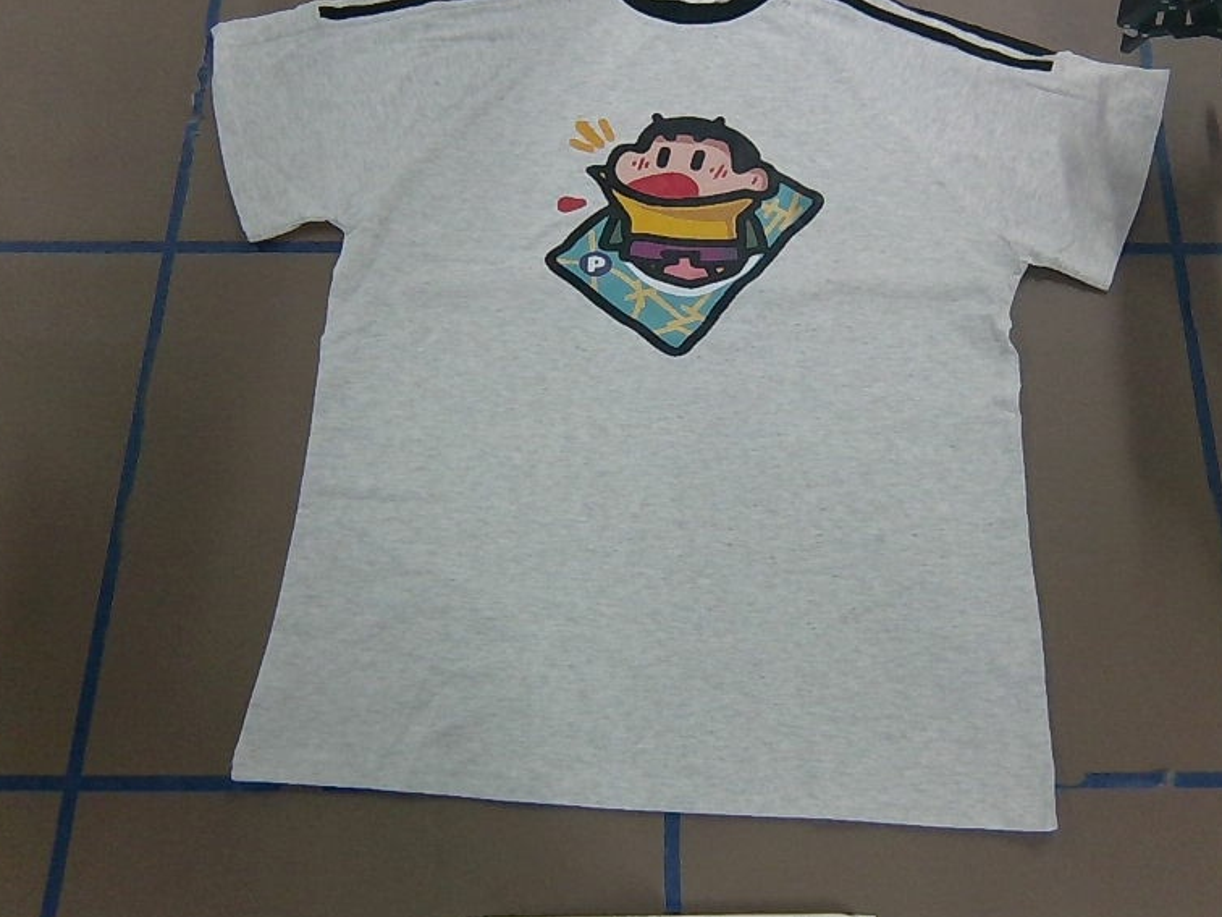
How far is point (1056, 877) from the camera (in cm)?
73.8
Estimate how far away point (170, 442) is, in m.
0.833
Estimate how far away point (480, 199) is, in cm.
90.7
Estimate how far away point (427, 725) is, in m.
0.765
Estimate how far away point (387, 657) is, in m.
0.784
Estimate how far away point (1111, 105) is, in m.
0.943
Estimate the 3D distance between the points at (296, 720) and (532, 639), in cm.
16.5
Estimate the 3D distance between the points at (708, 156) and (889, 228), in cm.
16.0
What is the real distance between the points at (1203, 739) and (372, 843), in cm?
56.0
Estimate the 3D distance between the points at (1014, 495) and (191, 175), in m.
0.695
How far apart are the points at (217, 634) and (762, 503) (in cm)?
39.3
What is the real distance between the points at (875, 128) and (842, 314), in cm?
17.2
